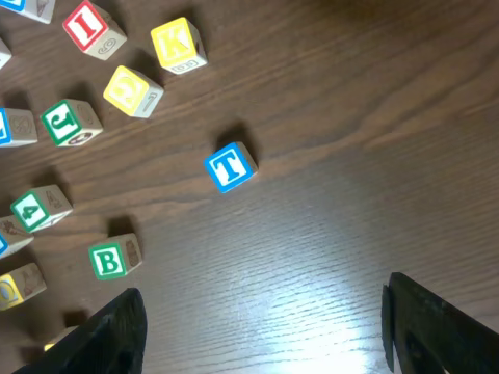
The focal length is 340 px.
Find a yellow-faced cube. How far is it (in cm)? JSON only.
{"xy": [132, 92], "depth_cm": 26.6}
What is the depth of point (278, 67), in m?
0.28
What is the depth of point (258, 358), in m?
0.31
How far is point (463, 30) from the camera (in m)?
0.25
